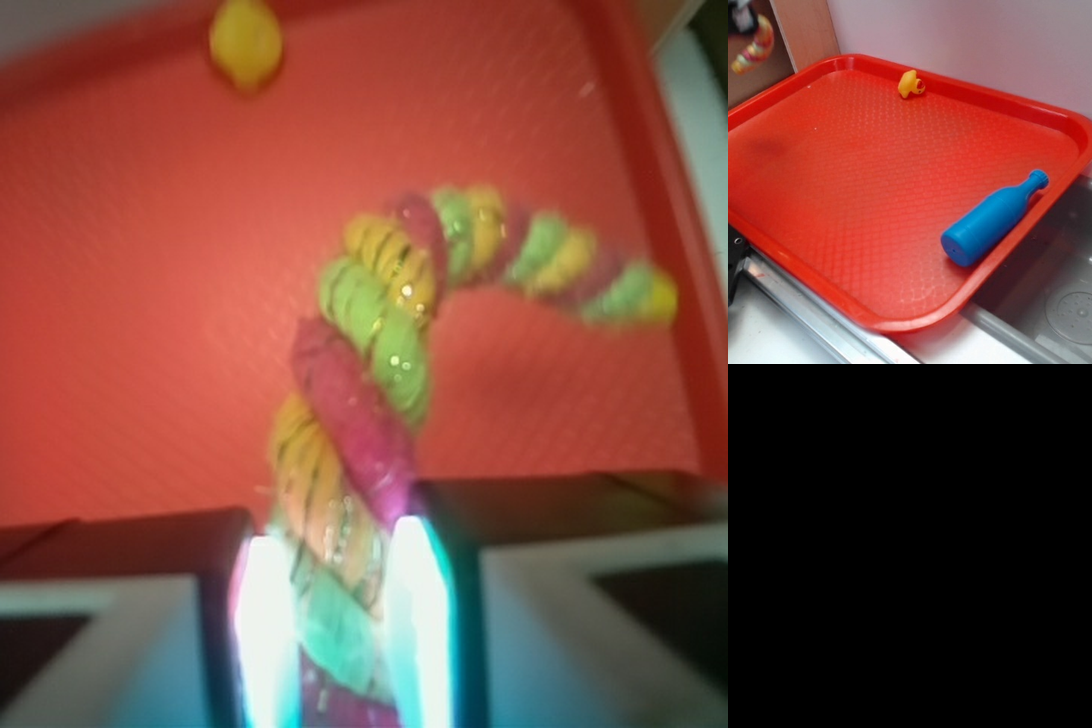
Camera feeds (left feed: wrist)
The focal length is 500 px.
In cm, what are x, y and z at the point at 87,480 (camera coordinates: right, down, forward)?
(-12.3, 5.2, 21.3)

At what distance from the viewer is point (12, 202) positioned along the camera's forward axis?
8.76 inches

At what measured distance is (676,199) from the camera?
0.652ft

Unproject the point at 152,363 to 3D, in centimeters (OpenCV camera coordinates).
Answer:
(-9.3, 0.0, 21.5)

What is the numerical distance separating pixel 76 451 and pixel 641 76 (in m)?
0.29

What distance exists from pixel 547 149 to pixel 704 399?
4.81 inches

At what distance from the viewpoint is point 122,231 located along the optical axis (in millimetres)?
219

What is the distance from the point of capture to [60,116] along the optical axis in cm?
22.4

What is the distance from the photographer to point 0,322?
0.720 feet

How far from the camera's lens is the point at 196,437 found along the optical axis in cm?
21.2

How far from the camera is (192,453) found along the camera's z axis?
8.35 inches

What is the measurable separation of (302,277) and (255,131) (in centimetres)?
7.1

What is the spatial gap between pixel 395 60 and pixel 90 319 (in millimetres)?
179

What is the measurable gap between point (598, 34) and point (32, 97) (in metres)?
0.26

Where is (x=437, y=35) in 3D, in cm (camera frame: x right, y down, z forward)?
(3.3, -14.6, 21.9)

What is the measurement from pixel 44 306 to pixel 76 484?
0.08 m

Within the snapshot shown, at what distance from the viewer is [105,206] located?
8.68 inches

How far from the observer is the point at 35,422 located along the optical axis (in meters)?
0.22
